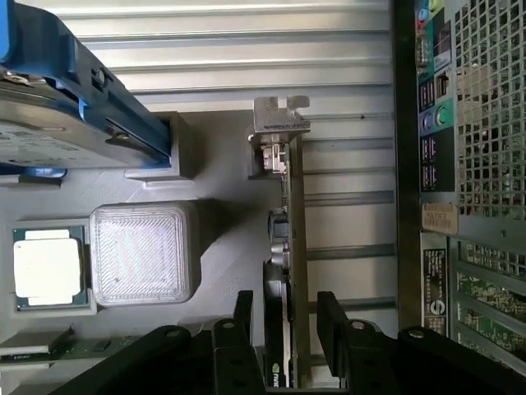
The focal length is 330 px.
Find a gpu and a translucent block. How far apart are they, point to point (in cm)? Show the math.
Gpu: at (292, 214), depth ≈ 15.3 cm
Translucent block: at (144, 251), depth ≈ 8.9 cm
Difference across the image ≈ 4.7 cm
Depth difference = 15.3 − 8.9 = 6.4 cm
Distance = √(difference across the image² + depth difference²) = √(4.7² + 6.4²) = 7.9 cm
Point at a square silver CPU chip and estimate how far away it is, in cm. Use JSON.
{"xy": [48, 267], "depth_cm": 21.0}
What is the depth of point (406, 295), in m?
0.222
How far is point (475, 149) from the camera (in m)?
0.164
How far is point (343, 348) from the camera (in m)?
0.102
